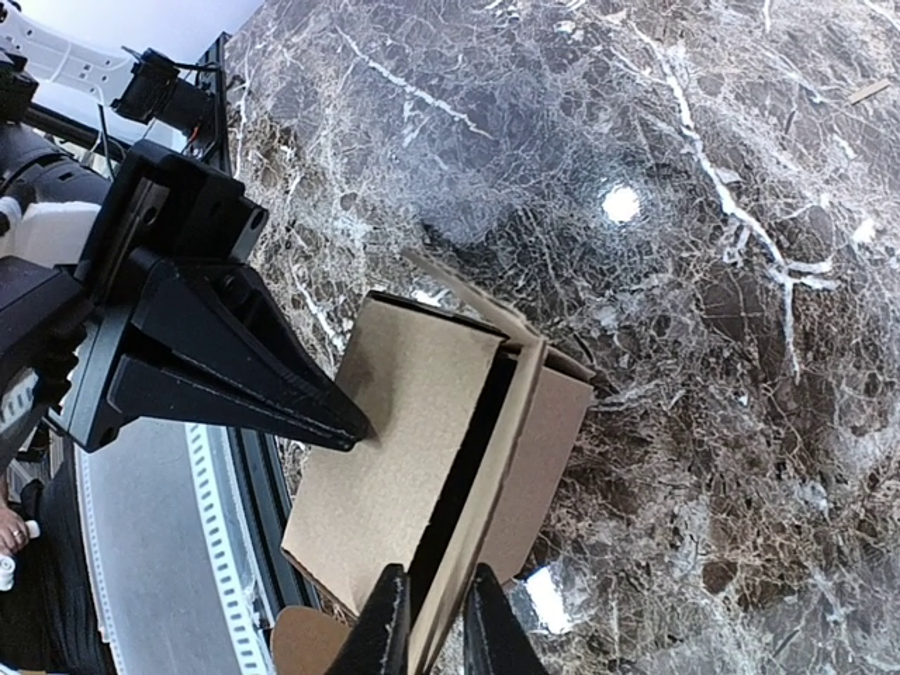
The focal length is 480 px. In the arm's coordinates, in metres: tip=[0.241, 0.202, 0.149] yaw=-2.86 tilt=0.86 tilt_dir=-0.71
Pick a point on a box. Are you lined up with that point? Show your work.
Box: pixel (473, 407)
Spot straight below the gripper: (598, 508)
Offset right in the image ≈ -0.010 m
Offset up in the image ≈ 0.041 m
Image right, in the arm's axes = (cos(yaw), sin(yaw)) = (cos(-2.86), sin(-2.86)) = (-0.961, -0.278)
Image up, in the arm's axes = (-sin(yaw), cos(yaw)) = (0.278, -0.961)
Move = offset right × image right + offset up × image up = -0.010 × (-0.961, -0.278) + 0.041 × (0.278, -0.961) = (0.021, -0.037) m
New position = tip + move = (0.241, 0.202) + (0.021, -0.037) = (0.262, 0.165) m
Distance to move = √(0.021² + (-0.037)²) = 0.043 m
Lined up (within 0.02 m)? 0.043 ≥ 0.02, so no
